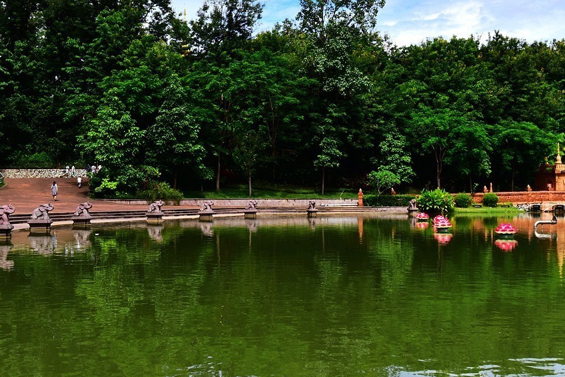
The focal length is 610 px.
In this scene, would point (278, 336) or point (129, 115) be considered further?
point (129, 115)

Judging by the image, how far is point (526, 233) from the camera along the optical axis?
26452 mm

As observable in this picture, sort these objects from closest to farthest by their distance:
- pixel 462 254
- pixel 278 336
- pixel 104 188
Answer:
pixel 278 336
pixel 462 254
pixel 104 188

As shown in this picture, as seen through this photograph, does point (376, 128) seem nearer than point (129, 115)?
No

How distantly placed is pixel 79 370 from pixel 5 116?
47.3m

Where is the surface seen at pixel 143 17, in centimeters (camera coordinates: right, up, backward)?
(-1273, 1567, -5523)

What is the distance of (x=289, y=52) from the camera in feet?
184

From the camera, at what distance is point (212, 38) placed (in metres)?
51.3

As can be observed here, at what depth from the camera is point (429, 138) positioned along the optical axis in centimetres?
5142

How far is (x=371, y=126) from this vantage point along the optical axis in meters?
50.8

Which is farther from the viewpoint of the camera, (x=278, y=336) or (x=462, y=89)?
(x=462, y=89)

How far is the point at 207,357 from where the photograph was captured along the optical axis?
7.32 metres

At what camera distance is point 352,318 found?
941 centimetres

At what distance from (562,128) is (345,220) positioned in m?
37.1

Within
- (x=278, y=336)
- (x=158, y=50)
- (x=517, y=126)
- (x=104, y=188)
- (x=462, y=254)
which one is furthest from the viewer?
(x=517, y=126)

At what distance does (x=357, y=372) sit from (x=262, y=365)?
1.07 metres

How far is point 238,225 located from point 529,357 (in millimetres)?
22996

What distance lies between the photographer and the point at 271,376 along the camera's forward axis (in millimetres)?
6755

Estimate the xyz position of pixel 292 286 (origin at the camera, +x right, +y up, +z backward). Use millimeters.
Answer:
(197, -1923, -12251)

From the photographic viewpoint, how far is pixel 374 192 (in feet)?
165

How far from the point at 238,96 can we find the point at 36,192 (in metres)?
17.2

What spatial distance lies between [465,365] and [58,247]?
14.1 m

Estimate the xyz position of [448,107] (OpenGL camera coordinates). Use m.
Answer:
(14.56, 7.16, -54.89)
